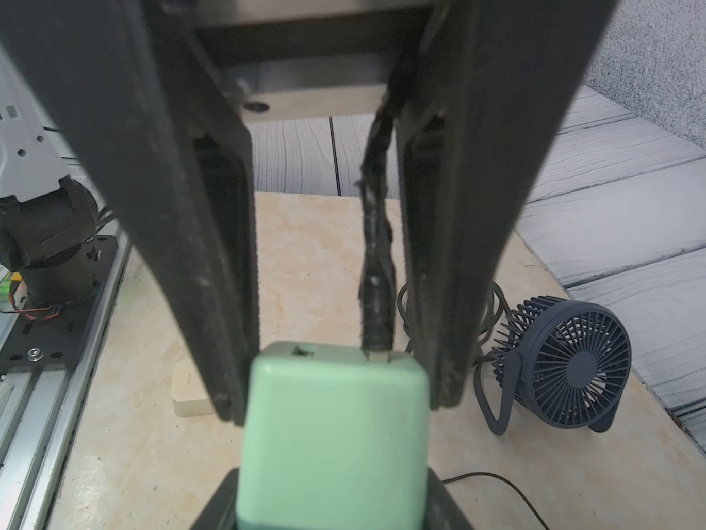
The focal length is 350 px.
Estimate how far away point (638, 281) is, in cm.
49.8
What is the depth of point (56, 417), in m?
0.331
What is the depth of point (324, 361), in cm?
7.5
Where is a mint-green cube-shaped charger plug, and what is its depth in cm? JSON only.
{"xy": [331, 491], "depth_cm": 7.1}
